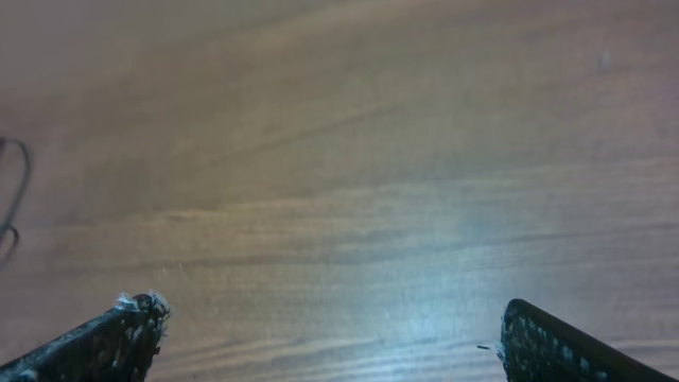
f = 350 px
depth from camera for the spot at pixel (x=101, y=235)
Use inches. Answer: 19.7 in
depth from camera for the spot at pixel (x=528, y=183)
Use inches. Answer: 13.9 in
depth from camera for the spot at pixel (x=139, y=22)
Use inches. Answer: 25.4 in
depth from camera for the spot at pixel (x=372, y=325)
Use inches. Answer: 13.2 in
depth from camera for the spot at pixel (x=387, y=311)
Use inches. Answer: 13.2 in
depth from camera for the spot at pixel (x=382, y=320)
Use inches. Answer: 13.1 in
